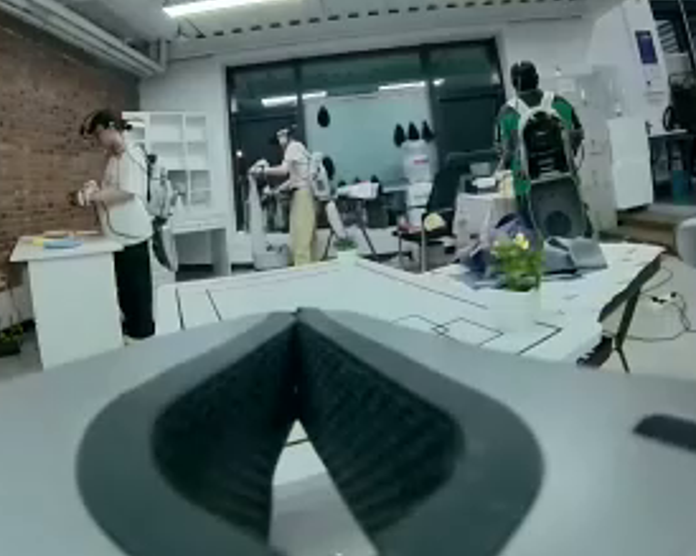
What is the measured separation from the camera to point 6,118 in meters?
2.013

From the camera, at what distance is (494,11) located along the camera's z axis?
3.697 metres

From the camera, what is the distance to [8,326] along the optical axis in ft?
7.482

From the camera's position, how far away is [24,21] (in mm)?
1899

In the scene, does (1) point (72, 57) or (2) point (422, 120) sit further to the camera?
(2) point (422, 120)

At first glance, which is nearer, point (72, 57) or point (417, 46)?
point (72, 57)

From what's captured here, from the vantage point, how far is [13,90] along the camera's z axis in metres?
2.019

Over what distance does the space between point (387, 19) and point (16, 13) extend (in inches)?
148.76

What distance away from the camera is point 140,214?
221.9 cm

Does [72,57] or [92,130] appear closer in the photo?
[92,130]

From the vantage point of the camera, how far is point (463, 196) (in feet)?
10.675

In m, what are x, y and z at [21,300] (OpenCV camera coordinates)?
(-2.393, 0.368, 2.408)

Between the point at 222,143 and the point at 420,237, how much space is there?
2409 mm

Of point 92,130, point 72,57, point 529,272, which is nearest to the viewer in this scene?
point 529,272

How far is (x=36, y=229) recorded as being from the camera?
2.564m

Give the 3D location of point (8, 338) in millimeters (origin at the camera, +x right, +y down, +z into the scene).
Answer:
(-2218, 608, 2149)

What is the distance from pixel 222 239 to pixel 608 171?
4.421 meters

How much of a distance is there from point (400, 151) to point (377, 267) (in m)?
3.522

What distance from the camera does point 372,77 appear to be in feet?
13.178

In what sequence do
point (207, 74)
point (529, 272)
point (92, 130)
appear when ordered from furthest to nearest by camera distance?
point (207, 74) → point (92, 130) → point (529, 272)

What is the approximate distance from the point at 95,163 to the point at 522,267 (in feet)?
12.985

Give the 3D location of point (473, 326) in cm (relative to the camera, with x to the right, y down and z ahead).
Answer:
(20.8, 8.6, 67.0)

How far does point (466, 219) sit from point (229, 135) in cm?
274.2
